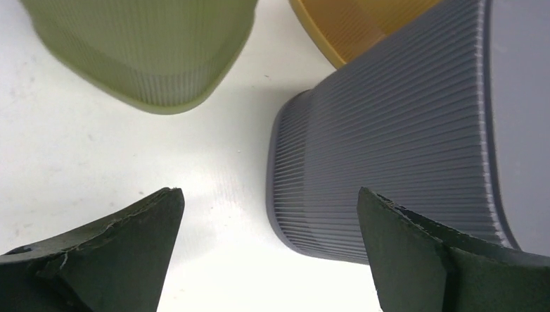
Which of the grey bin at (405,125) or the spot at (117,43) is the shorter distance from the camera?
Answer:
the grey bin at (405,125)
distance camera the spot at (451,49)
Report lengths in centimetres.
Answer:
18.8 cm
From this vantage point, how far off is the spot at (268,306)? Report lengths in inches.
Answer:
15.6 in
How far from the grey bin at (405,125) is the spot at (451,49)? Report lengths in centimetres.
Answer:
5.4 cm
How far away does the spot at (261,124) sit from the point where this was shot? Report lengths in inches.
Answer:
17.2 in
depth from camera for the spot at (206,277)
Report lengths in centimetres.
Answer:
38.0 cm
